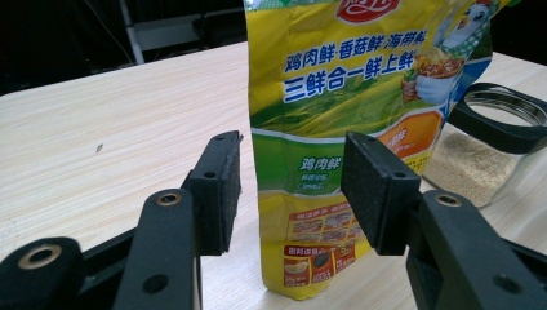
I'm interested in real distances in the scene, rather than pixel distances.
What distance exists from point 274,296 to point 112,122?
0.296 metres

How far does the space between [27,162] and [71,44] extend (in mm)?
1320

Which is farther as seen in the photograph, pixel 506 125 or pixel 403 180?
pixel 506 125

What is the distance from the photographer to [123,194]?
10.32 inches

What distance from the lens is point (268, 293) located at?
0.195 metres

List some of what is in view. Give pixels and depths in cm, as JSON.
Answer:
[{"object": "glossy yellow-green pouch", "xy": [336, 129], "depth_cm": 9.8}, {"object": "pale wood-grain worktop", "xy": [97, 142], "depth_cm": 32.2}]

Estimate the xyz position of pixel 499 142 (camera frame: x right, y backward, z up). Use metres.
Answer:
(0.167, -0.205, 0.009)

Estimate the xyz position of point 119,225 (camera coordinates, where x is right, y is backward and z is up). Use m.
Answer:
(-0.131, -0.237, -0.060)

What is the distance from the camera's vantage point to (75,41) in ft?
4.251

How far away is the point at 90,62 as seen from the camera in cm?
177.8

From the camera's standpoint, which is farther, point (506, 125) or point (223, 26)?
point (223, 26)

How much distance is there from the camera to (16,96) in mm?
407

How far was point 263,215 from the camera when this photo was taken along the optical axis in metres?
0.117

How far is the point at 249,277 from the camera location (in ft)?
0.667

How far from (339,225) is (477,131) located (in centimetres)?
15.2

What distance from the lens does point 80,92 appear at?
41.6cm

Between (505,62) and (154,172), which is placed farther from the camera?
(505,62)

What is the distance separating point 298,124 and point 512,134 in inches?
7.65
